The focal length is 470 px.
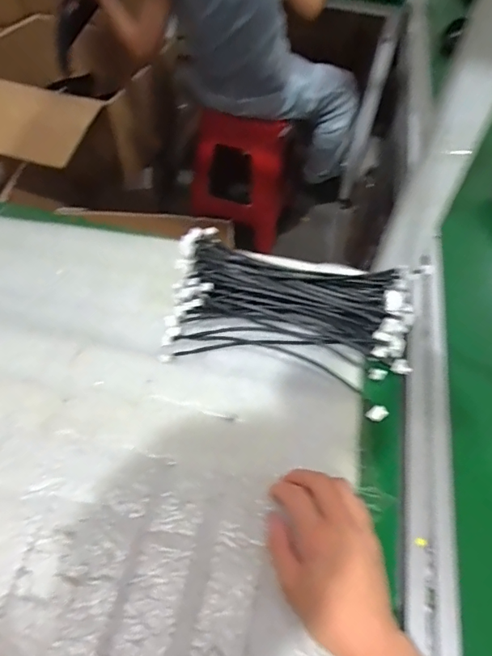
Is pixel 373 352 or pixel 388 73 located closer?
pixel 373 352

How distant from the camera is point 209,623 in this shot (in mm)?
355

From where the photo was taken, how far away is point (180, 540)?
392 mm

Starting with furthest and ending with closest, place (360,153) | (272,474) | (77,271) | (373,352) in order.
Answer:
(360,153) → (77,271) → (373,352) → (272,474)

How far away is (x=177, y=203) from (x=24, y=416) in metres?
1.499

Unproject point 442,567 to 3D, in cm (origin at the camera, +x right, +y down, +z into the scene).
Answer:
(16.6, 20.4, 40.2)

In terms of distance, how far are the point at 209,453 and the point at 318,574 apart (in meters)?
0.145

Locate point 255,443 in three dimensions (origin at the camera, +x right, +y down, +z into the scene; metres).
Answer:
(0.009, 0.110, 0.452)

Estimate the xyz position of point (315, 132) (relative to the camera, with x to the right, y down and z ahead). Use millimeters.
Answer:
(275, -771, 1865)

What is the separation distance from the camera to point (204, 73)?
4.774 ft

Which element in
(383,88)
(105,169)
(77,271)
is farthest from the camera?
(383,88)

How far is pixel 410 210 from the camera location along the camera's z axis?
504mm

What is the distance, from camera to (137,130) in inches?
60.79

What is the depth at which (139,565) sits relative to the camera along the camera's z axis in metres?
0.377

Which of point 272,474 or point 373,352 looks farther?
point 373,352

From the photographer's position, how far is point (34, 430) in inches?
17.44

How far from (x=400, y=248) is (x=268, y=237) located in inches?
54.84

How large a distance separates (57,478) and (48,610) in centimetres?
10.2

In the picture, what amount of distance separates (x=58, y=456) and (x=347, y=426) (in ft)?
0.903

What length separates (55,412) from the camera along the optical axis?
0.457 m

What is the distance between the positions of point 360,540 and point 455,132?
1.190 feet

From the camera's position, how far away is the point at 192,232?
557 millimetres

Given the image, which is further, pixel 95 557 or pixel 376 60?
pixel 376 60
